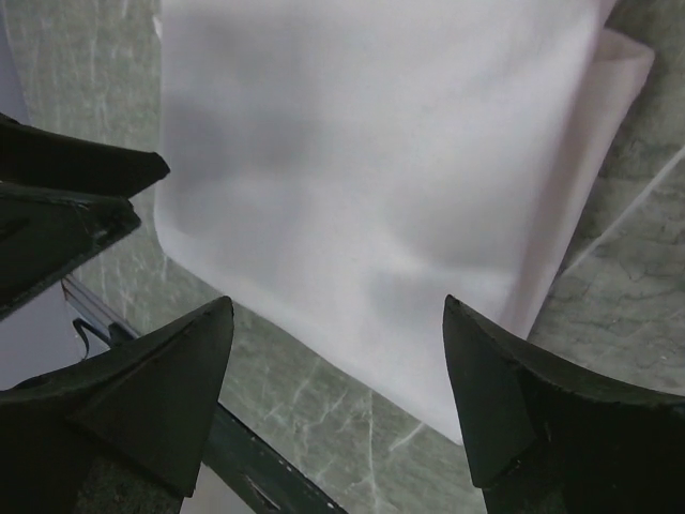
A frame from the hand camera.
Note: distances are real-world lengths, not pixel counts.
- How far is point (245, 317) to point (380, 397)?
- Approximately 142 mm
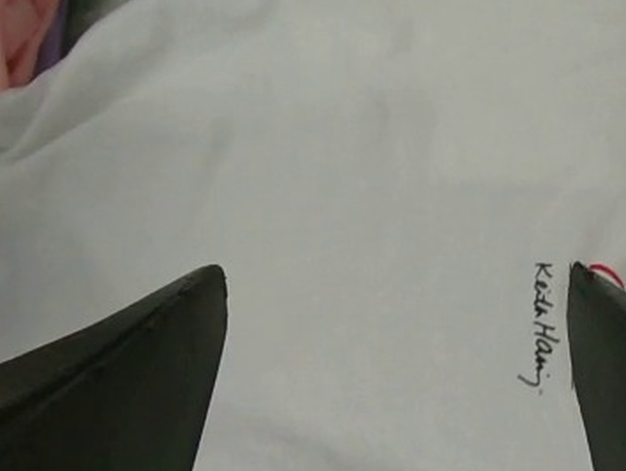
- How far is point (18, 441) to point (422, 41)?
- Approximately 351 mm
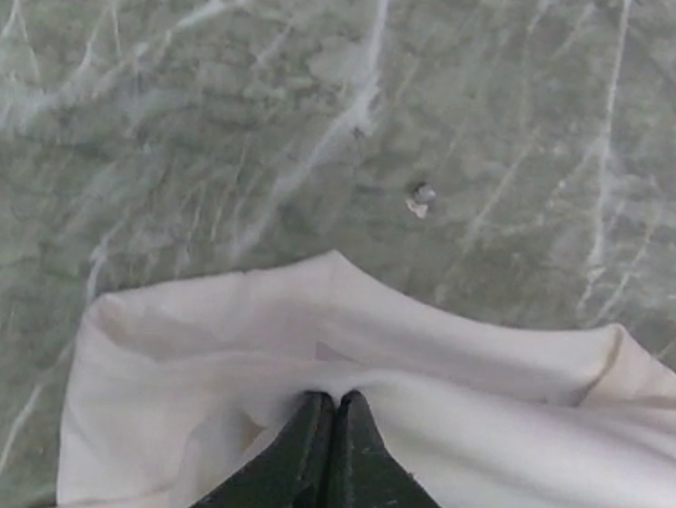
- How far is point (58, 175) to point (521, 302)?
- Approximately 180 mm
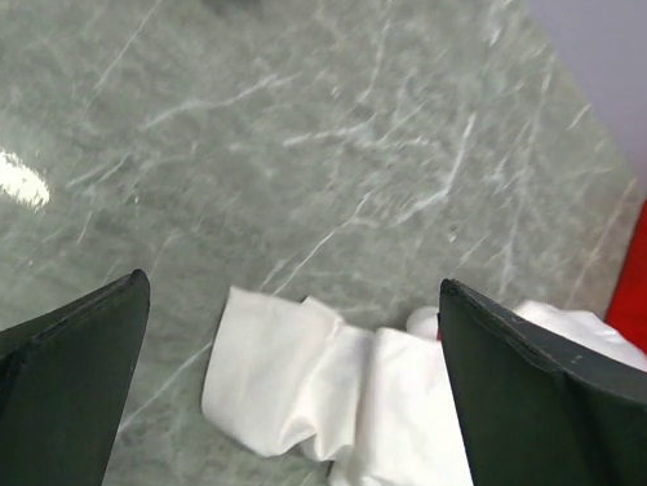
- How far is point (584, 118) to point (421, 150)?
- Approximately 301 mm
